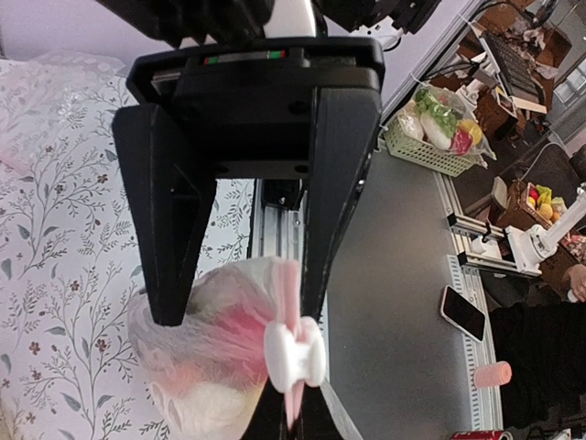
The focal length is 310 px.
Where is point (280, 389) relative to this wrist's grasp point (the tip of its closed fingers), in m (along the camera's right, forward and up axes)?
(-0.003, -0.019, 0.006)

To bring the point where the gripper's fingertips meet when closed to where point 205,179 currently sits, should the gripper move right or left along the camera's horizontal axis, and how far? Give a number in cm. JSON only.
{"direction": "left", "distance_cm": 3.8}

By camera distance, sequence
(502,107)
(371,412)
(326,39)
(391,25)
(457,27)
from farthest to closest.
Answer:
(502,107), (457,27), (371,412), (391,25), (326,39)

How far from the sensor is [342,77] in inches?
3.58

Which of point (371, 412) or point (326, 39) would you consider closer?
point (326, 39)

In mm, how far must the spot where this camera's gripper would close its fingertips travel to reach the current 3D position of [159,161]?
83

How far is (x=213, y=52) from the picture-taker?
0.333ft

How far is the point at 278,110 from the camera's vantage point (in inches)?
4.08

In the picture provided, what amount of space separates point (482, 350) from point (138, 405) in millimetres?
674

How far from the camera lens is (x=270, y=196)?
54.0 cm

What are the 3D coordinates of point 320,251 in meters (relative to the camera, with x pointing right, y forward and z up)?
(0.009, 0.090, -0.010)

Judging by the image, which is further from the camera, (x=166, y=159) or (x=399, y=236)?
(x=399, y=236)

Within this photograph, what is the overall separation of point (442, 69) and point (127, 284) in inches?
28.98

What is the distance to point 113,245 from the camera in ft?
1.307

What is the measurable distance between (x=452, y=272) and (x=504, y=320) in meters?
0.322

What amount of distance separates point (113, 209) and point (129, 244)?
64 mm

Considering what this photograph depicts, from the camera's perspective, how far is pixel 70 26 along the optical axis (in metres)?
0.486

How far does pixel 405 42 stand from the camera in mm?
559

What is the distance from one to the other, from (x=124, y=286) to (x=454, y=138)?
0.754m

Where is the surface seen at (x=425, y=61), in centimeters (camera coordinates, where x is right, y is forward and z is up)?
(29.6, 58.4, 33.7)

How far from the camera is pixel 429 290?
587 millimetres

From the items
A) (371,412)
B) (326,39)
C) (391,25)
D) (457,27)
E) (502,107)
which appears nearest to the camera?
(326,39)

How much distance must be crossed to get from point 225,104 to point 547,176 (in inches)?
66.97

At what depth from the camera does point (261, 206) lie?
0.532 m

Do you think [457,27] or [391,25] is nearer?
[391,25]

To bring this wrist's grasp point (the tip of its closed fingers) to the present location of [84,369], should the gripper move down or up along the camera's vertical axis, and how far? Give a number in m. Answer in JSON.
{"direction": "down", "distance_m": 0.141}

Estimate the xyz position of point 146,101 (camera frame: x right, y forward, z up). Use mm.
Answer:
(-59, 113, 47)
